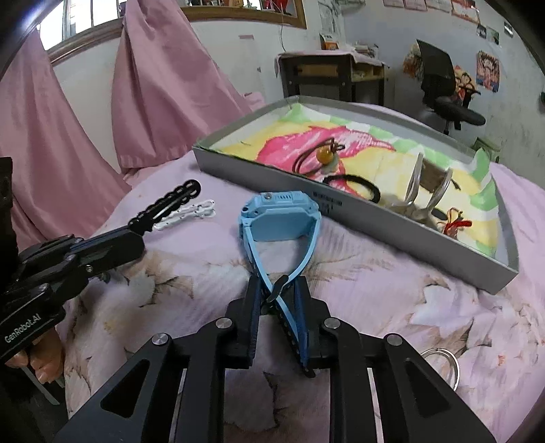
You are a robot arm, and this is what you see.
From where the camera is, is the blue watch @ x=281, y=216 the more distant one compared to point x=295, y=141? Answer yes or no.
no
What's the z-distance of the amber bead pendant @ x=325, y=155 from the camera?
0.198 meters
Find the distance between the amber bead pendant @ x=325, y=155 and the tray @ x=375, y=208.
0.093 meters
How far off is point x=304, y=282 from whoever took this picture?
0.108 meters
What depth does the camera see the white hair clip @ x=191, y=213 at?
0.168 meters
